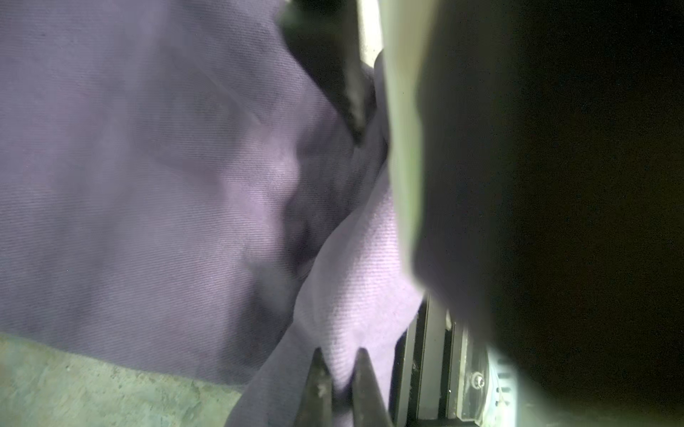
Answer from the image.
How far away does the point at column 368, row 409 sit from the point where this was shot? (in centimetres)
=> 6.3 cm
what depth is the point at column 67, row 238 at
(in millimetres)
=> 121 mm
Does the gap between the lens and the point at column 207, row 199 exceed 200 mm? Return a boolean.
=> false
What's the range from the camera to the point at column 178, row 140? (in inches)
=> 5.4 in
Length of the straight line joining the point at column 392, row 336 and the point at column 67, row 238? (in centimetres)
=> 16.4 cm
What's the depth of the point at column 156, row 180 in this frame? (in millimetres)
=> 135 mm
